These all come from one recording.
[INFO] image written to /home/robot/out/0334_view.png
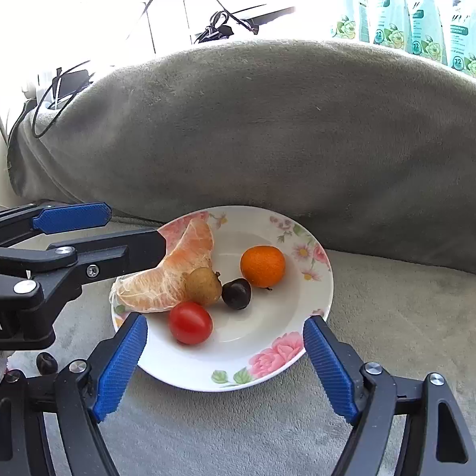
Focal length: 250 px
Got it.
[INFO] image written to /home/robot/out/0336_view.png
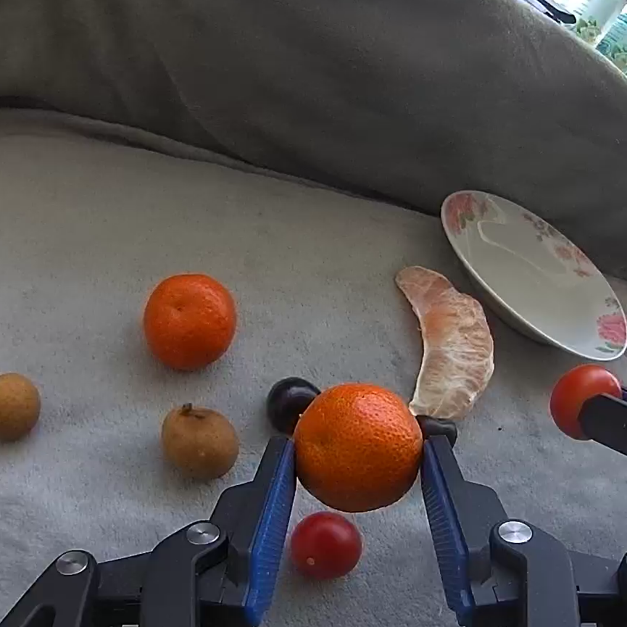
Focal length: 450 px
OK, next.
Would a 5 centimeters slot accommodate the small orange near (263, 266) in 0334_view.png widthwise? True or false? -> True.
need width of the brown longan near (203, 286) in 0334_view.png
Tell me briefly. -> Close to 2.8 centimeters.
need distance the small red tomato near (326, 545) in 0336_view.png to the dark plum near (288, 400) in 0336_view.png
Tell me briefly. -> I'd say 6.1 centimeters.
